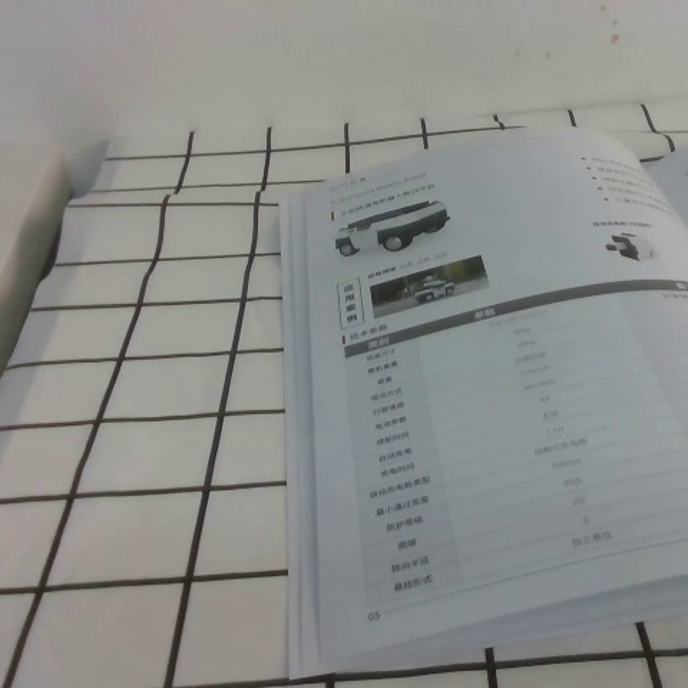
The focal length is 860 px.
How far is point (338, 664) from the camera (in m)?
0.266
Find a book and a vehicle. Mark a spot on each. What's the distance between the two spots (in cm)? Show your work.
Book: at (566, 351), depth ≈ 33.5 cm
Vehicle: at (394, 228), depth ≈ 42.5 cm
Offset across the image ≈ 9.4 cm
Depth offset = 42.5 − 33.5 = 9.0 cm
Total distance = √(offset across the image² + depth offset²) = √(9.4² + 9.0²) = 13.0 cm
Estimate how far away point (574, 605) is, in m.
0.269
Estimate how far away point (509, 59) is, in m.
0.531
